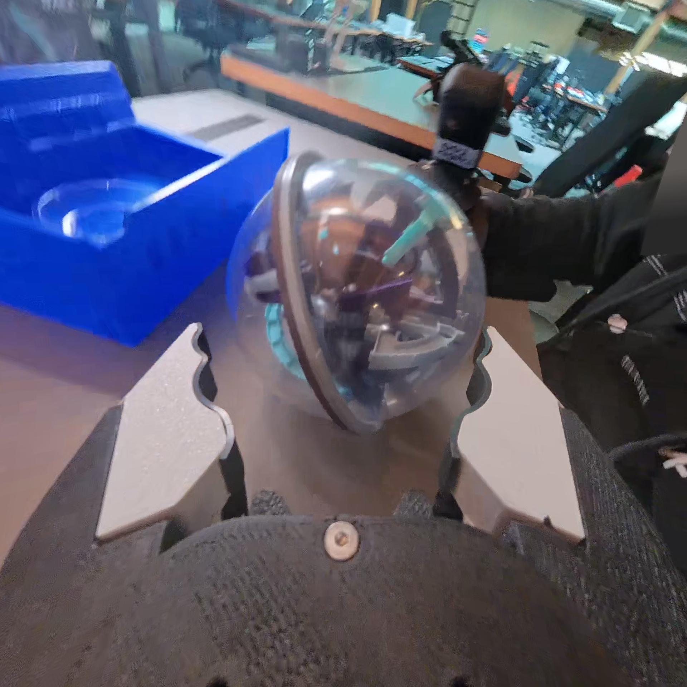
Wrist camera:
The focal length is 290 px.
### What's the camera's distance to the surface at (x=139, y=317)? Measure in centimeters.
20.9cm

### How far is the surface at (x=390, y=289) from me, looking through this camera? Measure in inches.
4.9in

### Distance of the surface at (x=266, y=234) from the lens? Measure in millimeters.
119mm

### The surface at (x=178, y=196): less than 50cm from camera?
yes

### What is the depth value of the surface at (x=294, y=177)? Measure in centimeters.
11.5cm

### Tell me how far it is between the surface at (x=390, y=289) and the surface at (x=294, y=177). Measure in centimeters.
5.9cm

